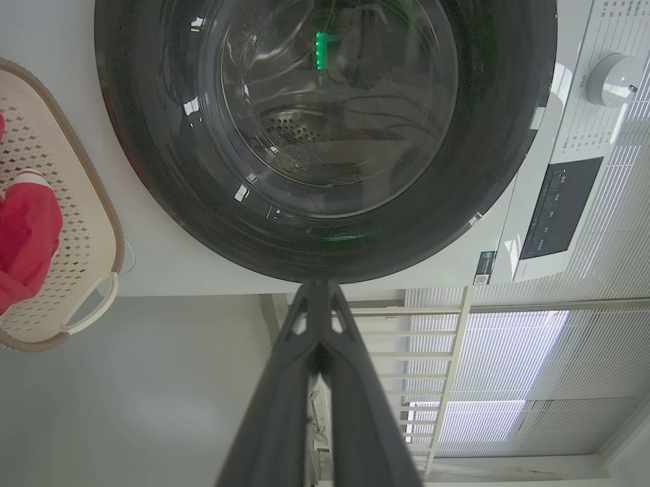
how far away is the spot at (147, 290) from the camera in this shot
(Unit: mm) Roughly is fine.
548
Give me the depth of the spot at (469, 189). (Unit: mm) Roughly is fine.
396
What is the depth value of the spot at (279, 166) in mm? Roughly is fine.
453
When you look at this picture and think about how far things are from the camera, which would you say is nearer, the spot at (64, 278) or the spot at (140, 430)?
spot at (64, 278)
